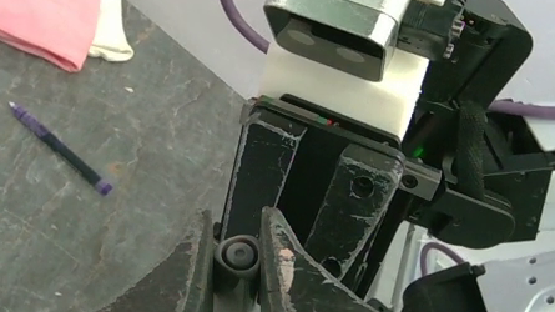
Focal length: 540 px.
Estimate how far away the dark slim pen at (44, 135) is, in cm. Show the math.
Real size ≈ 12.0 cm
Opposite edges: (8, 103), (108, 192)
Size in pixels = sqrt((108 - 8)^2 + (192 - 103)^2) = 134 px
Distance = focal length * real size / size in pixels = 540 * 12.0 / 134 = 48.4 cm
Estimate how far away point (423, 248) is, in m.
0.685
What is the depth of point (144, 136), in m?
0.554
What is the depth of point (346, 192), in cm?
18.8
